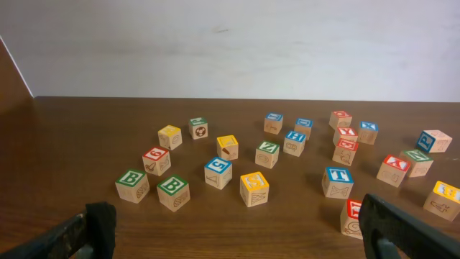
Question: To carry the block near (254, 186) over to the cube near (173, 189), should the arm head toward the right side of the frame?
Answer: No

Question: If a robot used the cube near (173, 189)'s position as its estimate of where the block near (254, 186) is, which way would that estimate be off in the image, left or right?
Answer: Left

